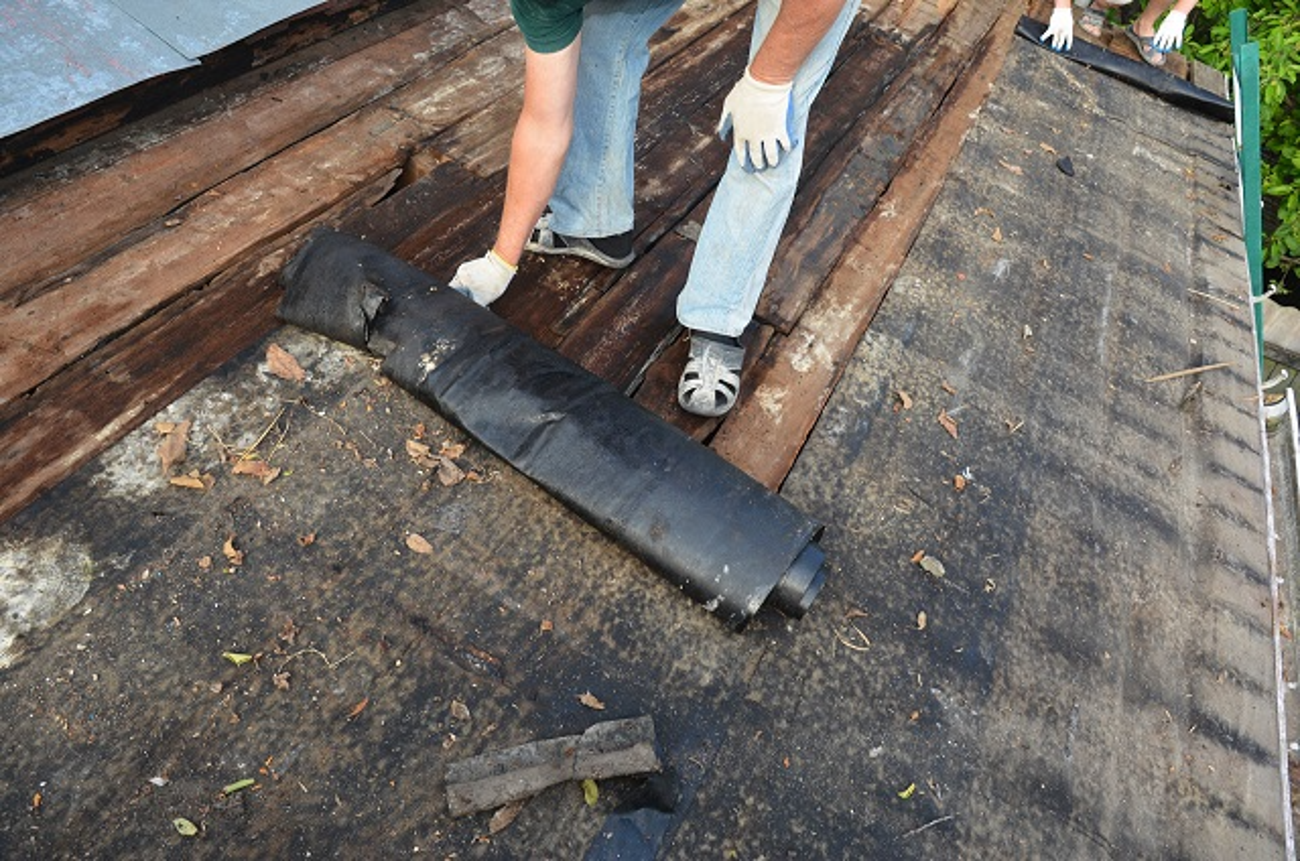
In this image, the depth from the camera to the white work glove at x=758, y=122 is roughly 1.7 m.
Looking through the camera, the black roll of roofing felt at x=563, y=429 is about 1.7 m away.
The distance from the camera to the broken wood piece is 1.4 m.
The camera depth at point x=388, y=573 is 1.6 m.
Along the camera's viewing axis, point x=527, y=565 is 1.6 m out.
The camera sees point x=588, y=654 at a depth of 1.5 m.
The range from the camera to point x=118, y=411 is 1.7 m.
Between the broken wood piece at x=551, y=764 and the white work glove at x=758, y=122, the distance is 1.1 m.
